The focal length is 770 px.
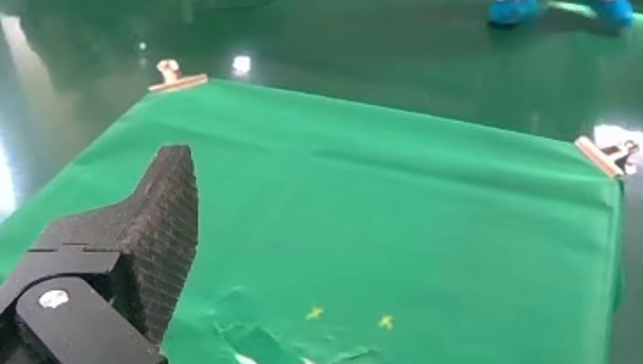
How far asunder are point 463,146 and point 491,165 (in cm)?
4.6

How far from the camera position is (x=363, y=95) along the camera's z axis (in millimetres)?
2441

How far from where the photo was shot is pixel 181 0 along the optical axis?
306.8 cm

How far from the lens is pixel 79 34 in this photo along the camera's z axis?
112.56 inches

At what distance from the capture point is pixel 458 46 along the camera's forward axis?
267.3 centimetres

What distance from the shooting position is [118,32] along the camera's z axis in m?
2.871

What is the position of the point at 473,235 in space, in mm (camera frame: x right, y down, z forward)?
(154, 53, 759)

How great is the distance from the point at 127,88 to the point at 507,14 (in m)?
1.391

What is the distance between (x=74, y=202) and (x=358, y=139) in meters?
0.316

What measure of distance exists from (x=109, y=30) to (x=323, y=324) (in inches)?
95.64

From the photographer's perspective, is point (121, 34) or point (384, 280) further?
point (121, 34)

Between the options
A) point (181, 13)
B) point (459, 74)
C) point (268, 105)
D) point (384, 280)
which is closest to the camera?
point (384, 280)

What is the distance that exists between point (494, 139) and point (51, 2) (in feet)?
8.610

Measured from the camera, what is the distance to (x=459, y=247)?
74.5 centimetres

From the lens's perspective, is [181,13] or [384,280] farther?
[181,13]

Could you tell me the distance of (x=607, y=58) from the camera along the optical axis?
2.571 m

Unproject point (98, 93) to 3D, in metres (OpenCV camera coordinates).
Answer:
(-0.709, -0.290, 2.520)

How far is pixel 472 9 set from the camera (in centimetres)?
291.3

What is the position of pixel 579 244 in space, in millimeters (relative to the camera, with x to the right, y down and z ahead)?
(256, 62, 740)

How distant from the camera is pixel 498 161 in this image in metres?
0.850

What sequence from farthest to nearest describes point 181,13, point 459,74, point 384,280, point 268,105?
point 181,13 → point 459,74 → point 268,105 → point 384,280

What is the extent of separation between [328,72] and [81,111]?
0.792 metres
